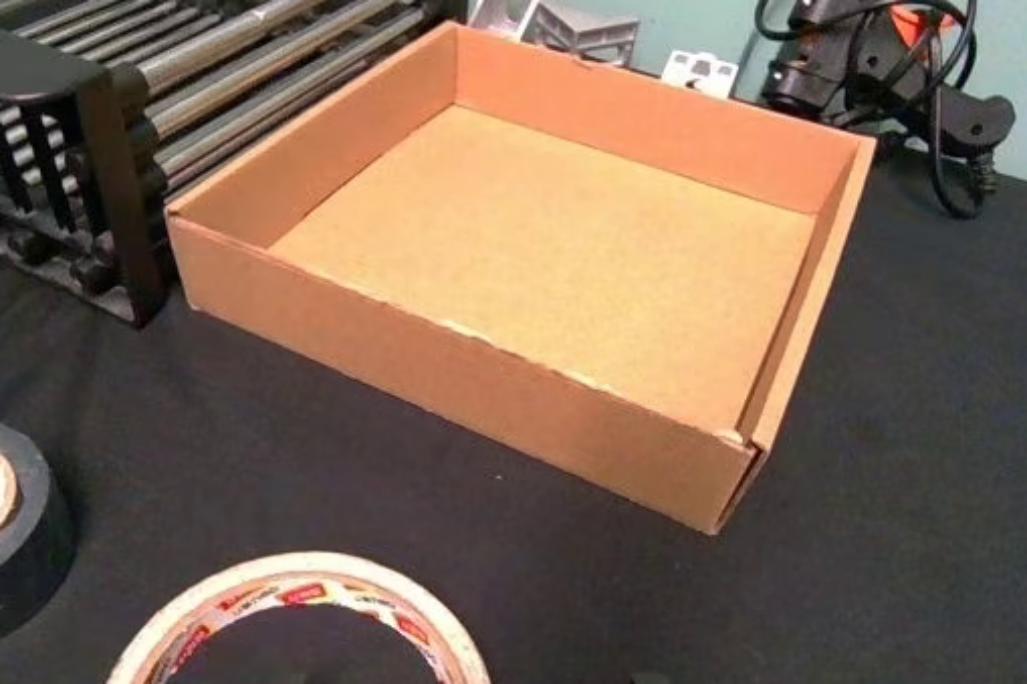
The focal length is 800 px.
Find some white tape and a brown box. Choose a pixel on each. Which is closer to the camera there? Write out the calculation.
White tape: pixel (398, 596), depth ≈ 21.0 cm
Brown box: pixel (457, 378), depth ≈ 24.3 cm
Depths: 21.0 < 24.3
Closer: white tape
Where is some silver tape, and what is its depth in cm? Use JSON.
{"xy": [35, 557], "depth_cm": 19.9}
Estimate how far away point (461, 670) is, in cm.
19.5
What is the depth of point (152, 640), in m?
0.196
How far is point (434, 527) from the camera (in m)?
0.231
